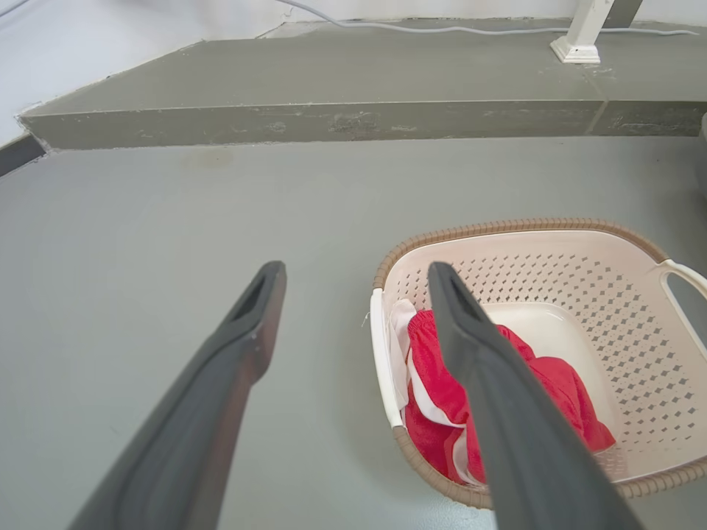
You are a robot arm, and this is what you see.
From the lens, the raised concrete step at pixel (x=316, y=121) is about 0.62 meters away.
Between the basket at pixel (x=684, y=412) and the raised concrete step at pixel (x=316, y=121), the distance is 0.60 meters.
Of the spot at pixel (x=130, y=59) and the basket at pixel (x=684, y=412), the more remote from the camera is the spot at pixel (x=130, y=59).
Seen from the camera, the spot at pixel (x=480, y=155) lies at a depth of 0.63 meters.
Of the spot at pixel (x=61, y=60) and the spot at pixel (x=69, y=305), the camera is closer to the spot at pixel (x=69, y=305).
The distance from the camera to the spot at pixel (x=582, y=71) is 0.64 meters.
